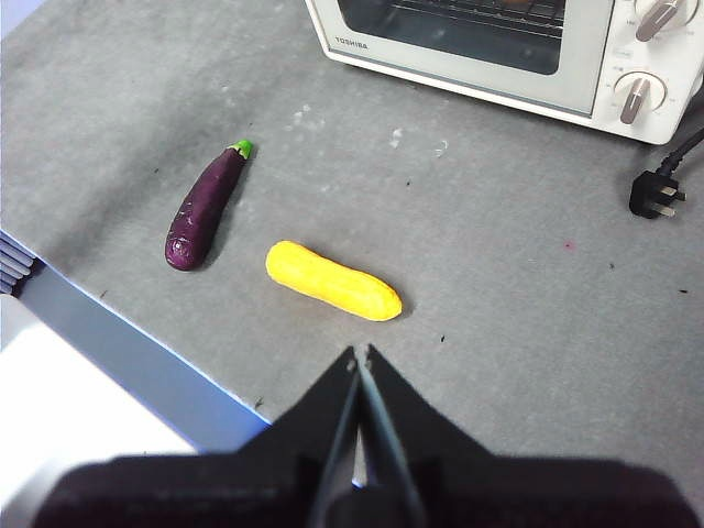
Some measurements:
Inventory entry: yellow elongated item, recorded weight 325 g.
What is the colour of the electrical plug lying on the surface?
Black.
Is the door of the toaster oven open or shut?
Shut.
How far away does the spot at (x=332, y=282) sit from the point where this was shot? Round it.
16 inches.
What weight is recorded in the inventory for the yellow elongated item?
The recorded weight is 325 g.
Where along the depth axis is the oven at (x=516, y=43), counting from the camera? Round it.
16 inches.
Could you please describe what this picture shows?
The picture shows an eggplant and a yellow elongated object lying on a grey surface near a Toshiba toaster oven, with a dark gripper in the foreground.
